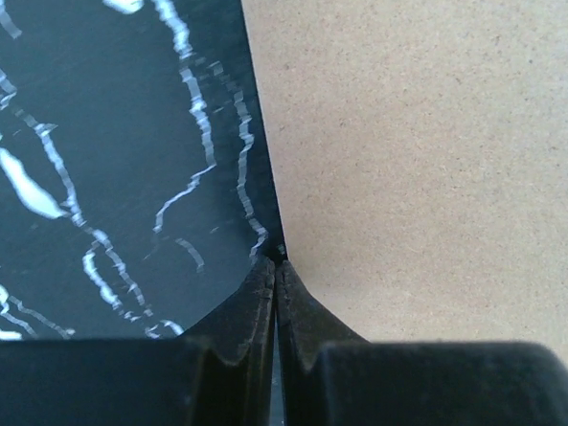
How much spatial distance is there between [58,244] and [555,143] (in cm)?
16.3

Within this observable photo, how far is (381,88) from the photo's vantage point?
4.45 inches

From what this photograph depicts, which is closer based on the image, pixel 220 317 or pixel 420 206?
pixel 220 317

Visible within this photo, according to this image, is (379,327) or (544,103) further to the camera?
(379,327)

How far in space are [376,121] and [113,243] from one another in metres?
0.096

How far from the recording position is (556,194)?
0.131 m

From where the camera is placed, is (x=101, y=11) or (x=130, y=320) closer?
(x=101, y=11)

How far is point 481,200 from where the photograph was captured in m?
0.132

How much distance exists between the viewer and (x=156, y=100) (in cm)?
11.7

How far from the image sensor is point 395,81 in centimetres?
11.2

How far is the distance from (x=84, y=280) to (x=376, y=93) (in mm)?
121

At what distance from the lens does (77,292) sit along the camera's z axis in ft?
0.508

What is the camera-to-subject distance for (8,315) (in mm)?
161

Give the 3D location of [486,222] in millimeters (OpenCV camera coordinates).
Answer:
(67, 3, 136)

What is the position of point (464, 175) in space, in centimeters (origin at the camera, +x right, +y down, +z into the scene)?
(5.5, -1.1, 12.7)

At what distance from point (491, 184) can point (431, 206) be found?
0.063 feet

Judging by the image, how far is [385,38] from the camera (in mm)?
107
